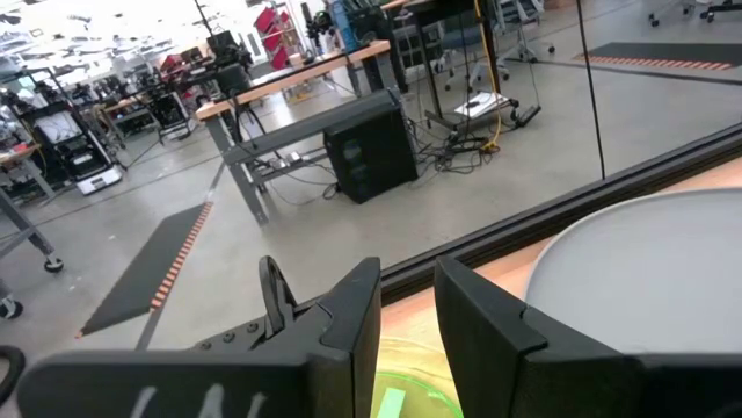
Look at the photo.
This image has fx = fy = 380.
How big a vertical shift, in the tool frame, aims the gripper at the grey top plate at column 634, row 279? Should be 73 mm down.
Sideways distance, fingertips to the grey top plate at column 634, row 279? Should be 166 mm to the right.
How far must the end effector move forward until its tips are level with the grey top plate at column 634, row 279? Estimated 126 mm.
